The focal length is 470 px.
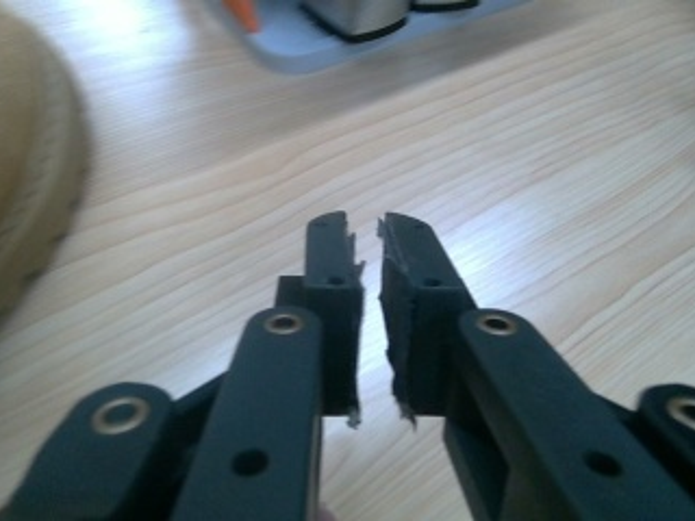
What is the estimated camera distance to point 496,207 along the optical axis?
22.8cm

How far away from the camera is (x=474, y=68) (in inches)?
11.39

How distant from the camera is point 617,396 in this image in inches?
7.15

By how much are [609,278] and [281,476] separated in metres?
0.20

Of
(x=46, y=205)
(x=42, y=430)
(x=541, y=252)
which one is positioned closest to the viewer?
(x=42, y=430)

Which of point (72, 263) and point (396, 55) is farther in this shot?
point (396, 55)

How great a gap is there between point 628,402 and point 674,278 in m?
0.07

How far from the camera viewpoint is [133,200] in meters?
0.21

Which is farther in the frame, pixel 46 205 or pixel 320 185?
pixel 320 185

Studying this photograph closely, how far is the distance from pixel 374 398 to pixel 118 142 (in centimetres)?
17.2

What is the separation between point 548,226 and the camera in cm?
22.5

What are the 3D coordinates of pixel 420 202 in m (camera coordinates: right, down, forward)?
(0.034, -0.027, 0.225)

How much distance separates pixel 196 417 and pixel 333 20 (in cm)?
25.5

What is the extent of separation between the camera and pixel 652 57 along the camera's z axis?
0.32 metres

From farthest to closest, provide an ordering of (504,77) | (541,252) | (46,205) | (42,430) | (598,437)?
(504,77)
(541,252)
(46,205)
(42,430)
(598,437)

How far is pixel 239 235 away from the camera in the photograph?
20.3 cm

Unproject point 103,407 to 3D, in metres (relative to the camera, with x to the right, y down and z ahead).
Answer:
(-0.032, 0.019, 0.060)

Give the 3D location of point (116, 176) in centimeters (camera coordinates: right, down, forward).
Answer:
(-10.7, -3.9, 21.3)

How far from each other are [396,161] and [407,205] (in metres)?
0.03

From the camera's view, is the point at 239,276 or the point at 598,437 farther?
the point at 239,276

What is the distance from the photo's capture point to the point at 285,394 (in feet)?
0.20

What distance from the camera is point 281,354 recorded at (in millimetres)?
69

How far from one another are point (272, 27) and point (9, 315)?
206 mm
